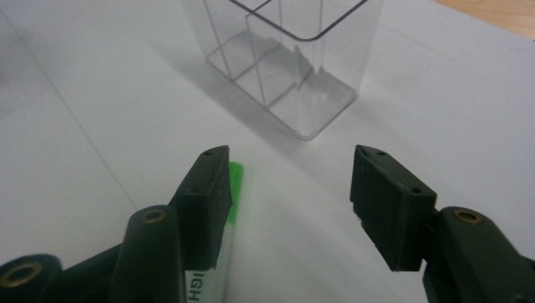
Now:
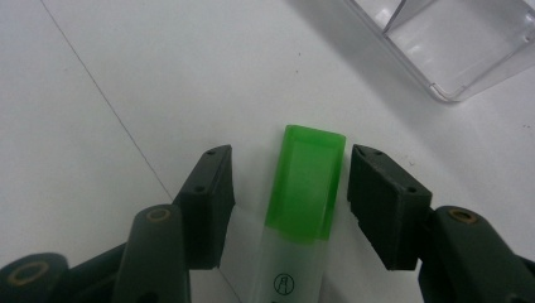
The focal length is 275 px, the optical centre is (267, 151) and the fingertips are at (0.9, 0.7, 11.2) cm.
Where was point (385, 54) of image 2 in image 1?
[268, 119]
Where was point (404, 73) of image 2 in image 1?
[280, 128]
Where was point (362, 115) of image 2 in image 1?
[257, 153]
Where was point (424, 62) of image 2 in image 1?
[291, 120]
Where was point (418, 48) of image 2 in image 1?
[287, 113]
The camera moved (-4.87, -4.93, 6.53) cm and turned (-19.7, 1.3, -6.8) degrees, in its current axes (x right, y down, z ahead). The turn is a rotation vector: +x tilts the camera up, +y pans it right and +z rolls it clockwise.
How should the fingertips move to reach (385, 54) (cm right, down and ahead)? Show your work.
Match in image 1: (268, 119)
Lens distortion: small
Without the rotation = (268, 119) rotated by (19.7, -1.3, 6.8) degrees = (272, 15)
Disparity in x = 272 - 385 = -113 px
Pixels from centre = 272 - 267 = 5 px
Depth = (focal length * move right - pixels from centre * move ahead) / disparity = (275 * (-4.87) - 5 * 6.53) / (-113) = (-1339.25 - 32.65) / (-113) = -1371.9 / (-113) = 12.1 cm
Right of the camera = (x - centre x) * depth / focal length = (385 - 267) * 12.1 / 275 = 5.2 cm
Down from the camera = (y - centre y) * depth / focal length = (54 - 151) * 12.1 / 275 = -4.3 cm
Offset = (right, down, depth) - fingertips = (5.2, -4.3, 12.1) - (0.9, 0.7, 11.2) = (4.3, -5.0, 0.9) cm
Would the fingertips close on that exact spot? no
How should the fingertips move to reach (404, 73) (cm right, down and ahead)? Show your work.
Match in image 1: (280, 128)
Lens distortion: small
Without the rotation = (280, 128) rotated by (19.7, -1.3, 6.8) degrees = (284, 28)
Disparity in x = 284 - 404 = -120 px
Pixels from centre = 284 - 267 = 17 px
Depth = (focal length * move right - pixels from centre * move ahead) / disparity = (275 * (-4.87) - 17 * 6.53) / (-120) = (-1339.25 - 111.01) / (-120) = -1450.26 / (-120) = 12.1 cm
Right of the camera = (x - centre x) * depth / focal length = (404 - 267) * 12.1 / 275 = 6.0 cm
Down from the camera = (y - centre y) * depth / focal length = (73 - 151) * 12.1 / 275 = -3.4 cm
Offset = (right, down, depth) - fingertips = (6.0, -3.4, 12.1) - (0.9, 0.7, 11.2) = (5.1, -4.1, 0.9) cm
Would the fingertips close on that exact spot? no
